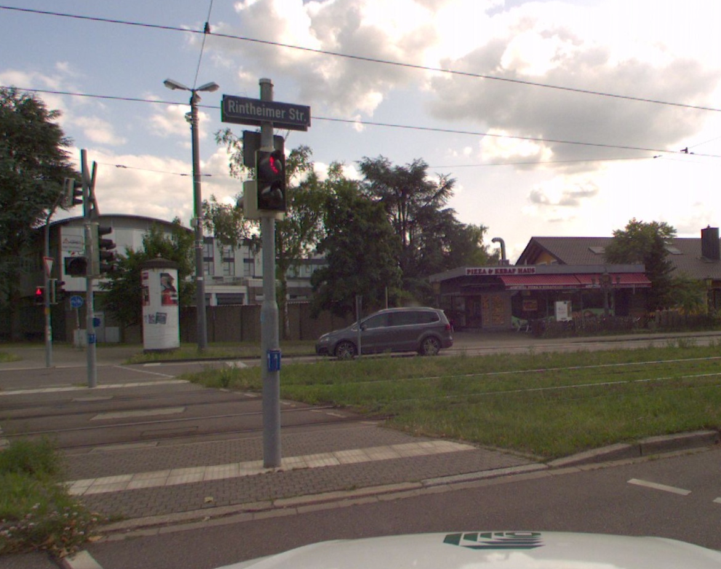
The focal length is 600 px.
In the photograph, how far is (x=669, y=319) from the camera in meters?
31.2

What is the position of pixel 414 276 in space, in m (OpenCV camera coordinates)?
(5.93, -0.80, 61.60)

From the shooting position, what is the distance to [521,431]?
20.7 feet

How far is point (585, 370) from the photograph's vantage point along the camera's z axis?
12998 millimetres

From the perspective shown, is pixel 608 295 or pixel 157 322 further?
pixel 608 295

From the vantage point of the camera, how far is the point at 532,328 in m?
35.5

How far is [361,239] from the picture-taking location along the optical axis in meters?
31.0

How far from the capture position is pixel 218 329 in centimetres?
4068

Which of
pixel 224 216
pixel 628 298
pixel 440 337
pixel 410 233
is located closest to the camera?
pixel 440 337

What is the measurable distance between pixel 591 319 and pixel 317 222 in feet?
54.5

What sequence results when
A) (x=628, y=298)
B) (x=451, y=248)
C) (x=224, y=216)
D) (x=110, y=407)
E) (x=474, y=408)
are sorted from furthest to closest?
(x=451, y=248) > (x=628, y=298) > (x=224, y=216) > (x=110, y=407) > (x=474, y=408)

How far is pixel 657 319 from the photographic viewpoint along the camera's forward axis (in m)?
33.3

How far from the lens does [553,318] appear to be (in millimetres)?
30616

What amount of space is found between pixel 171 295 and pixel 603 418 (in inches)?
983

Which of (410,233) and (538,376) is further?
(410,233)

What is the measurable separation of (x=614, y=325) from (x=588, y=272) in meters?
4.92

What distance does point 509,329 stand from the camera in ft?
117

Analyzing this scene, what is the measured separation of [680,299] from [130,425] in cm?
3294

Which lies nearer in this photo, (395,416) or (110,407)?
(395,416)

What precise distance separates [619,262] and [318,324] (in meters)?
19.8

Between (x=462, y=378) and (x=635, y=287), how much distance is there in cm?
3292

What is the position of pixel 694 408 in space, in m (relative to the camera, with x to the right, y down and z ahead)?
(4.31, 1.58, 6.96)

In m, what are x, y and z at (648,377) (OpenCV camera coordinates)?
(5.95, 1.89, 11.31)
